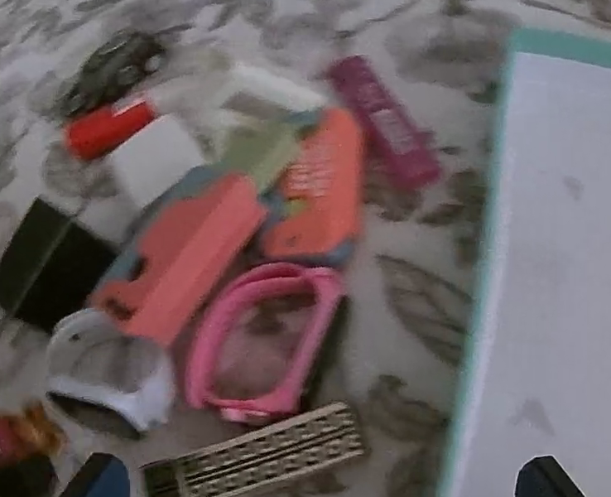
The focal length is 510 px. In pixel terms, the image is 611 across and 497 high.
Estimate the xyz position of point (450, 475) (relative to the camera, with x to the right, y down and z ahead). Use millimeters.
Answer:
(44, 68, 140)

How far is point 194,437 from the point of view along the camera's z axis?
179 millimetres

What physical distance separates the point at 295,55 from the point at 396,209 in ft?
0.372

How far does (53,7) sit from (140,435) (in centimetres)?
39.4

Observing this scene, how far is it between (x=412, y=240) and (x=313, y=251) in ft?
0.138

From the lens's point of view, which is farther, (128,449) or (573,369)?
(128,449)

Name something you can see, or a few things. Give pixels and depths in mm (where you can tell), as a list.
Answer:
- gold patterned bar (260, 460): 158 mm
- black box (53, 261): 195 mm
- white band (111, 369)
- pink band (268, 344)
- orange card (322, 178): 195 mm
- magenta bar (384, 120): 216 mm

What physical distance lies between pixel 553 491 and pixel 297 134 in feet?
0.520

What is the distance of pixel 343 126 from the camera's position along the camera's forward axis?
205 millimetres

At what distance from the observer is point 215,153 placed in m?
0.214

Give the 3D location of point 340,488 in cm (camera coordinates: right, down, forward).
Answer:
(1.2, 8.1, 16.0)

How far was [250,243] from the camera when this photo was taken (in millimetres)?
198

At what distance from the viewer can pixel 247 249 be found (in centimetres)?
19.8

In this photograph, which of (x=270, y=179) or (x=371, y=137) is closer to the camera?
(x=270, y=179)

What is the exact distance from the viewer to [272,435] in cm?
16.3

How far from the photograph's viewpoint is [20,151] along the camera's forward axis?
289 millimetres

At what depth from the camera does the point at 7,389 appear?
0.209 meters

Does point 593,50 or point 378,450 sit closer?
point 378,450
